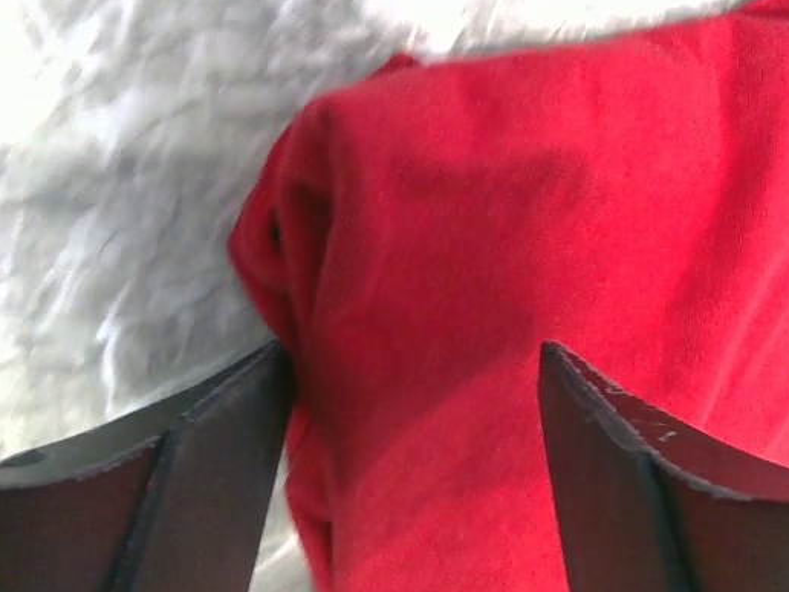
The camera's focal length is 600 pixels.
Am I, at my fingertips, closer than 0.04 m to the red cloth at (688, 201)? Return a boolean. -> false
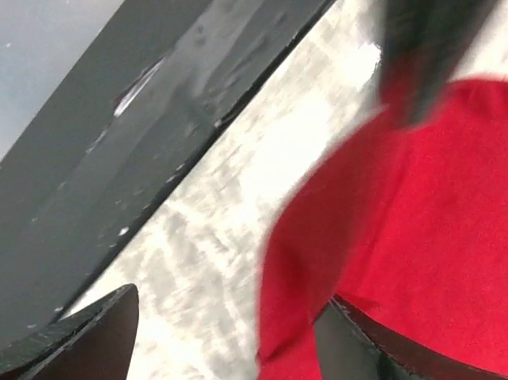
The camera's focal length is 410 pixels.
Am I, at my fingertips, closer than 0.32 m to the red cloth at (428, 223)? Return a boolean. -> true
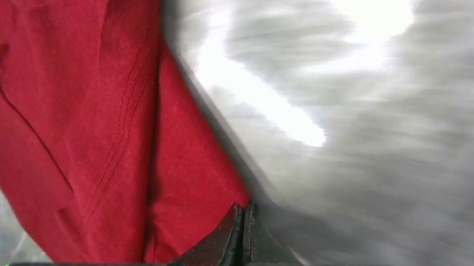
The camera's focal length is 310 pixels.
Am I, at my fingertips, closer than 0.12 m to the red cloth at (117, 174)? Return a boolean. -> true
